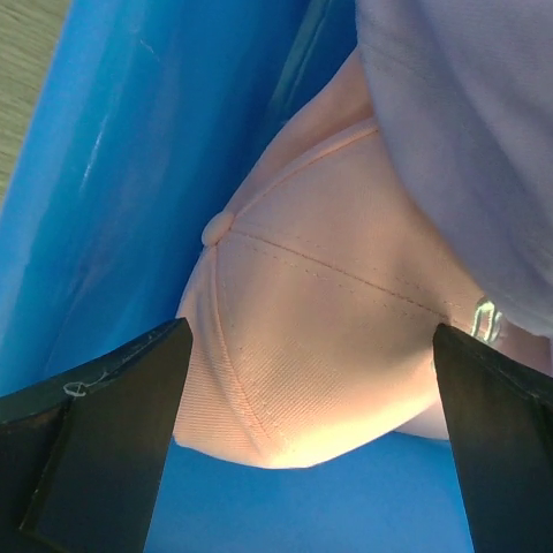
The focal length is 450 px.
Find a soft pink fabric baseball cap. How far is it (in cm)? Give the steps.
Position in the image: (318, 347)
Endpoints: (288, 468), (376, 124)
Span in pixels = √((376 - 288)² + (468 - 124)²) = 355 px
Physical span ≈ 11.7 cm
Depth = focal length × physical span / span in pixels = 450 × 11.7 / 355 = 14.8 cm
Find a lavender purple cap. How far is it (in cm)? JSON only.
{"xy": [525, 151], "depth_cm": 10.8}
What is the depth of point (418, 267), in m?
0.14
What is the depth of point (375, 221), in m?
0.14
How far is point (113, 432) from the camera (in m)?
0.09
